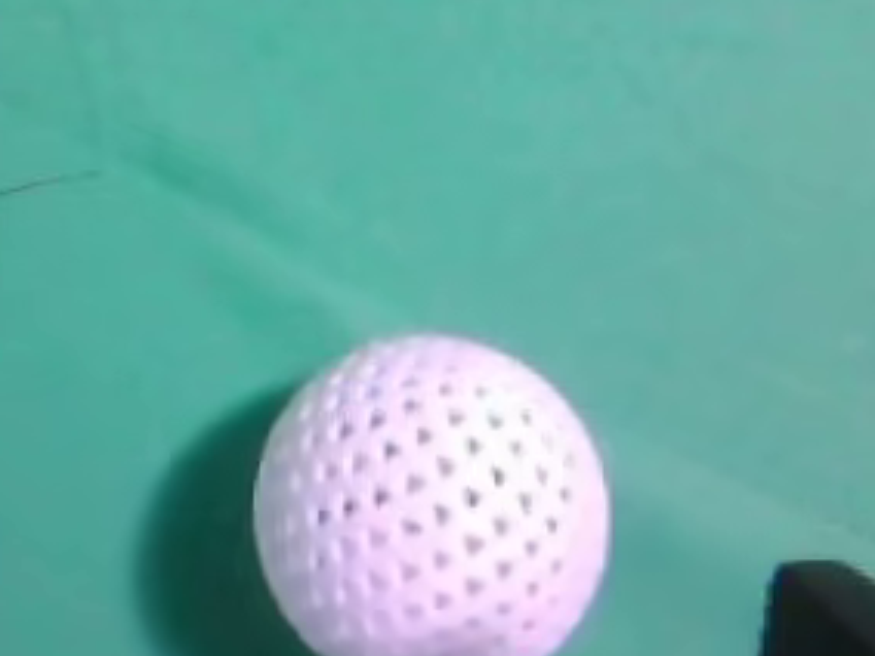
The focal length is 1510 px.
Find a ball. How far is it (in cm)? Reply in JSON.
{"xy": [434, 515], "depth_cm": 16.6}
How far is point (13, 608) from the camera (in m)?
0.204
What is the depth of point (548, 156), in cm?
20.9
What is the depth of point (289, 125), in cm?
21.1
